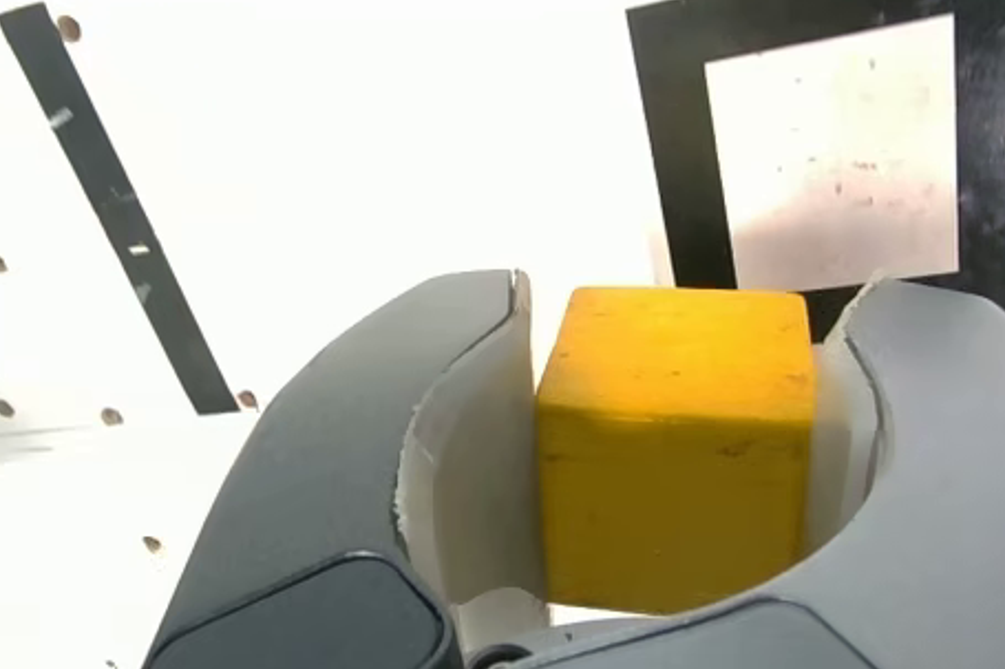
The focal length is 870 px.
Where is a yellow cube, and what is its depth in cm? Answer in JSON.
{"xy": [659, 546], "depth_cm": 12.2}
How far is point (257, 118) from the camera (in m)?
0.263
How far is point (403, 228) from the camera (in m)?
0.271
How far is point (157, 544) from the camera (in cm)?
37.3
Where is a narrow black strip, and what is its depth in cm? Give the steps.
Location: (36, 40)
Edge pixels: (19, 9), (221, 412)
Apparent size = √((221 - 19)² + (412 - 9)²) = 451 px
True size ≈ 14.8 cm
Distance = focal length × true size / apparent size = 870 × 14.8 / 451 = 28.5 cm
